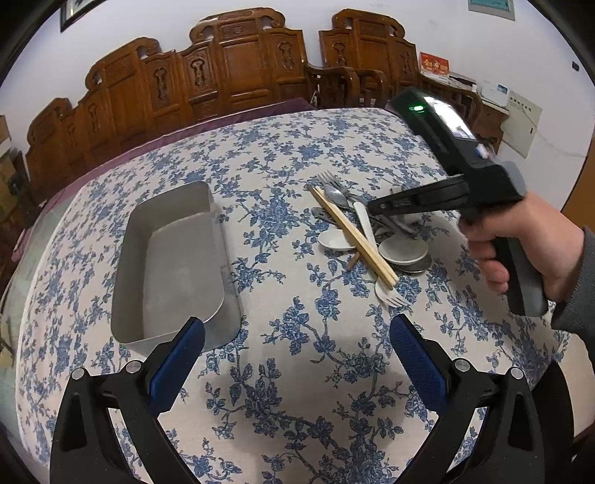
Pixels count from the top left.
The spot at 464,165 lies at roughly 118 millimeters from the camera.
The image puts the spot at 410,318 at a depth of 199 millimeters.
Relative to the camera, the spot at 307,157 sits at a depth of 402 millimeters.
